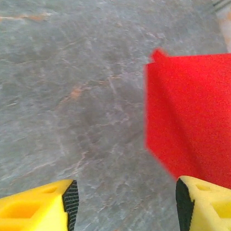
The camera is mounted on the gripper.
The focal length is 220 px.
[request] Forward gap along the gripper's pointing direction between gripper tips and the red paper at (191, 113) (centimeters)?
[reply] 12.4
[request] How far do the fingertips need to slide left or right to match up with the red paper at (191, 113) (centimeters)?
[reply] right by 6.6
